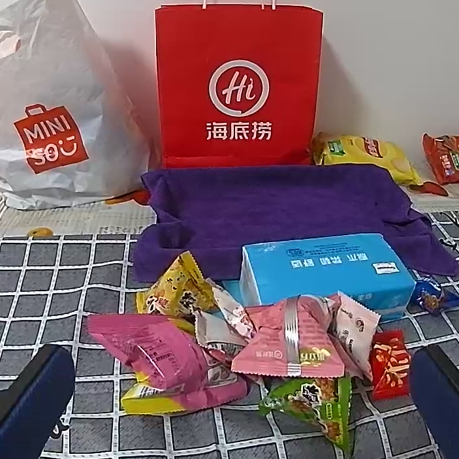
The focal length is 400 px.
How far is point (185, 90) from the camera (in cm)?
53.1
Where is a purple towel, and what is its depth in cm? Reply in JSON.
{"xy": [211, 211], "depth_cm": 54.6}
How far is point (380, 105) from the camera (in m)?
0.69
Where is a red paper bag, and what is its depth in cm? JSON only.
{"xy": [236, 67], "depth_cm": 51.9}
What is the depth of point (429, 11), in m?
0.60
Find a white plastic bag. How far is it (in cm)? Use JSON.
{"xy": [44, 105], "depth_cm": 45.9}
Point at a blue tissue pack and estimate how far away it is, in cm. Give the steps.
Position in the image: (356, 264)
Opposite edges: (242, 261), (415, 280)
Apparent size = √((415 - 242)² + (280 - 261)²) = 174 px
Actual size ≈ 16.8 cm
Distance from the camera = focal length × actual size / apparent size = 400 × 16.8 / 174 = 38.6 cm
